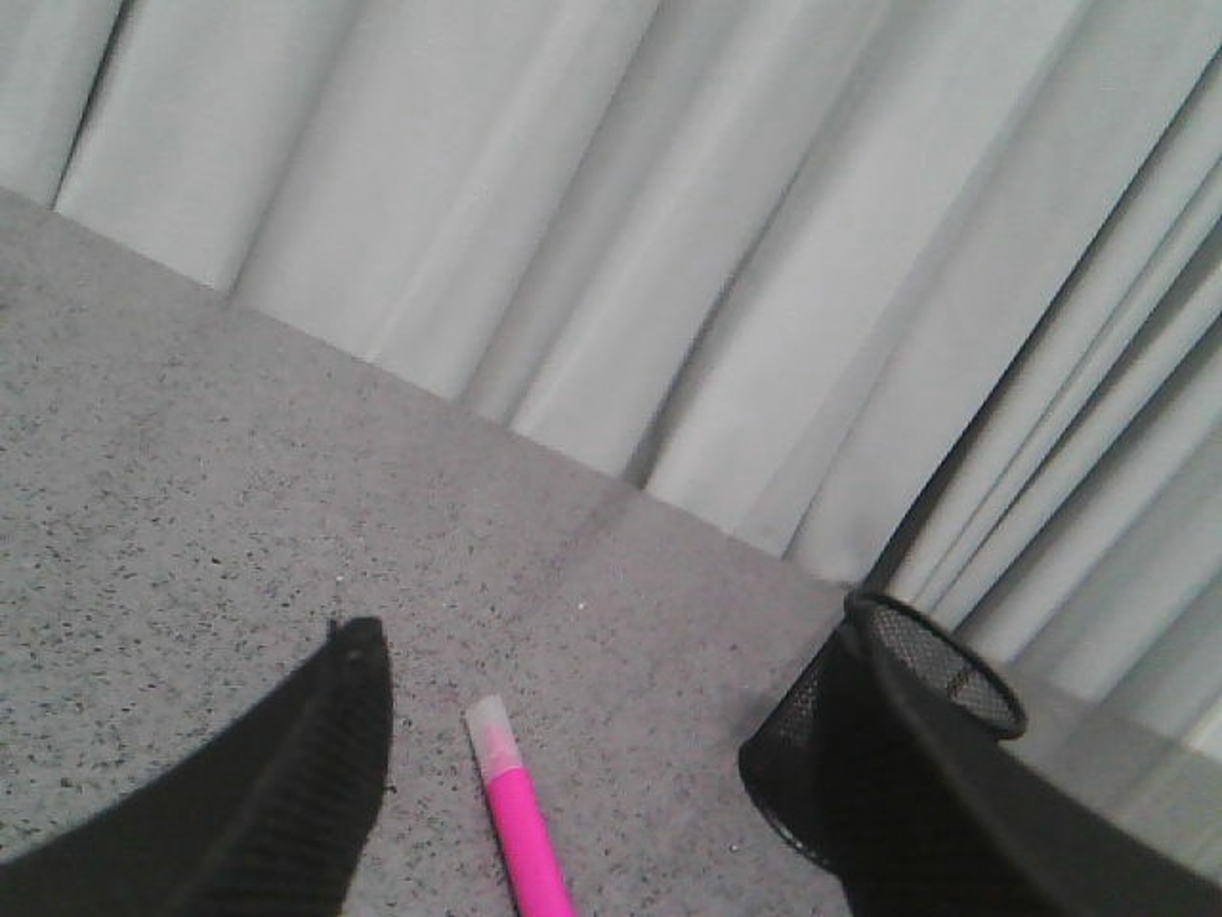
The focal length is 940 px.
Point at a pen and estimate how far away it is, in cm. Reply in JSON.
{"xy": [522, 833], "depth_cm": 31.3}
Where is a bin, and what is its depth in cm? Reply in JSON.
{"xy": [858, 736], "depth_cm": 11.0}
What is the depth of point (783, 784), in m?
0.417
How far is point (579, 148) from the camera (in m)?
0.587
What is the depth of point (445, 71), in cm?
56.6
